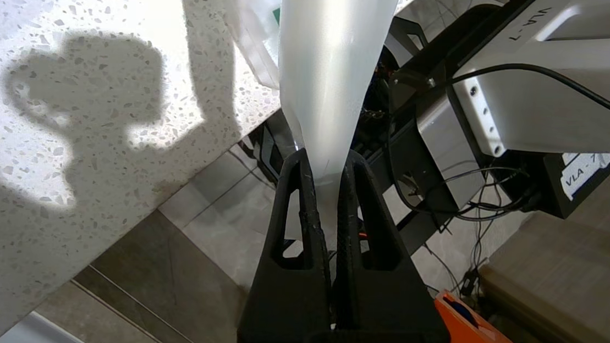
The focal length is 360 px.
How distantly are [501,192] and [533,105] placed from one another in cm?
16.8

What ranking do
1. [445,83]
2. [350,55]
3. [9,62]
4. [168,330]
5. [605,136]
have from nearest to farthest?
[350,55], [9,62], [605,136], [445,83], [168,330]

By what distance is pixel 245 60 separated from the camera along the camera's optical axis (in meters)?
0.233

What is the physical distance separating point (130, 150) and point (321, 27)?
16.7 cm

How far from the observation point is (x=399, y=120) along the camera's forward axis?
39.6cm

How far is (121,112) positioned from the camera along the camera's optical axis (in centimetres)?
21.3

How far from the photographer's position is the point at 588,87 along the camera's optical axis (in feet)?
1.013

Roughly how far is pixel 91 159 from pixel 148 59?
0.068m

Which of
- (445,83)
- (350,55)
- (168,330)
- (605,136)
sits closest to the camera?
(350,55)

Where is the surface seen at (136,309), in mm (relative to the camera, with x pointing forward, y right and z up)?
(551, -261, -216)

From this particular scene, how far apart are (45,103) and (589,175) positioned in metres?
0.586

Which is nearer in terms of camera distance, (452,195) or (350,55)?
(350,55)

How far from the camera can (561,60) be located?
0.326 metres

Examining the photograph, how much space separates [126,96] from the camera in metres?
0.212

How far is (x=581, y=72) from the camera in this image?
1.006ft

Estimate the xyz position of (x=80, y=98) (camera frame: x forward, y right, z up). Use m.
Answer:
(0.203, -0.128, 0.041)

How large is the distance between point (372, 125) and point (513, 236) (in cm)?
158.8

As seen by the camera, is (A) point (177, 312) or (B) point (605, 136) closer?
(B) point (605, 136)

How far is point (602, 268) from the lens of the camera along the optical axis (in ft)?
4.676

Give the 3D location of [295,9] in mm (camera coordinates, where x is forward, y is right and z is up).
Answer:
(102, -3, 45)

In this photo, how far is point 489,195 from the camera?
0.497 meters

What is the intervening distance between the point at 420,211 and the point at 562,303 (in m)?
1.379

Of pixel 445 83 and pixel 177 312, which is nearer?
pixel 445 83
